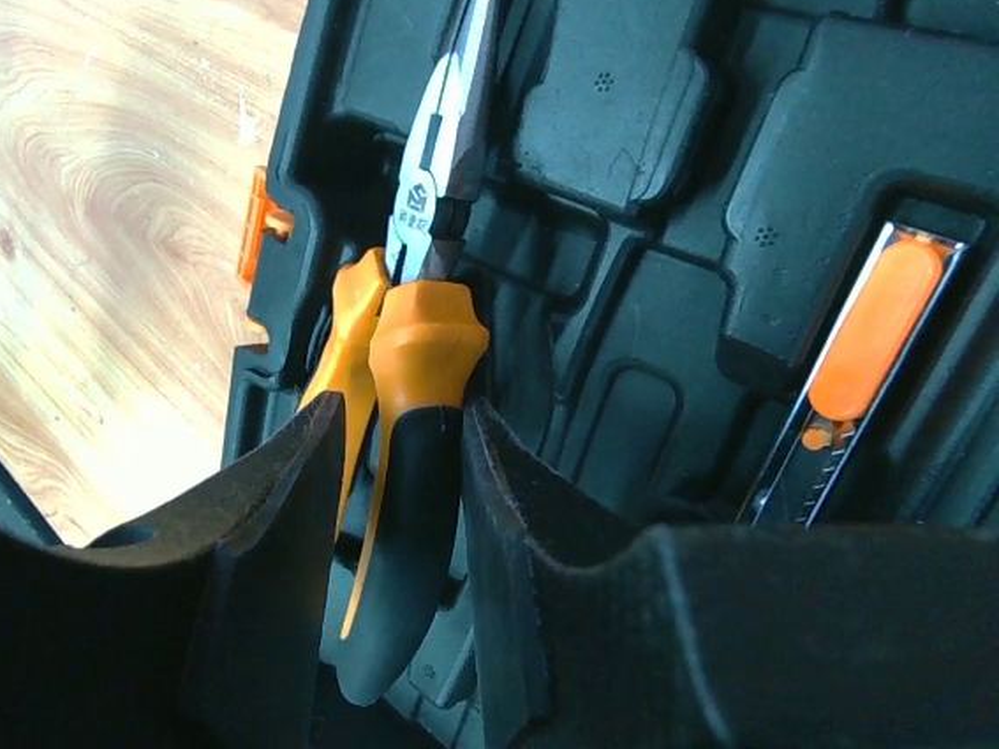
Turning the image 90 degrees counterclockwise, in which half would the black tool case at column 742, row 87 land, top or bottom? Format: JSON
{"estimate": "top"}
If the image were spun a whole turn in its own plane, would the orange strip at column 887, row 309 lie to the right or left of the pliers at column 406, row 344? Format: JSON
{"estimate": "right"}
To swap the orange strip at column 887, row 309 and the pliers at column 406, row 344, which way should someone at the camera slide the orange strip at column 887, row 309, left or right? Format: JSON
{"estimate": "left"}
